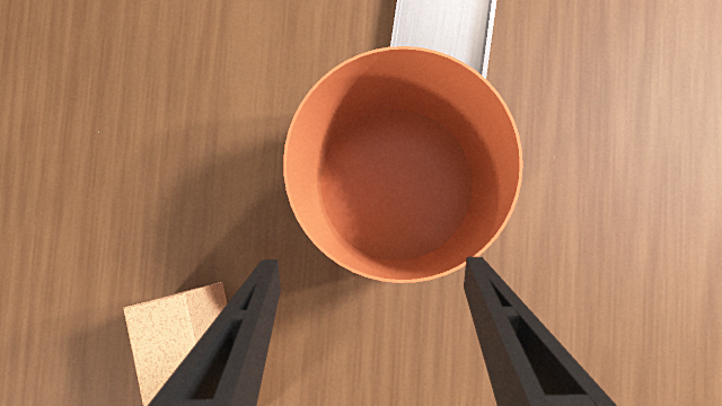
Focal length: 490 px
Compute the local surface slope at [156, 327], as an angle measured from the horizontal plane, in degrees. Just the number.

0

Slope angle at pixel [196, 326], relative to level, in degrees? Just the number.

89

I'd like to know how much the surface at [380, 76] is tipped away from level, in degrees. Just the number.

88

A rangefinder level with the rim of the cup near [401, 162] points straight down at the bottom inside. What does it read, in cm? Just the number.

7.1

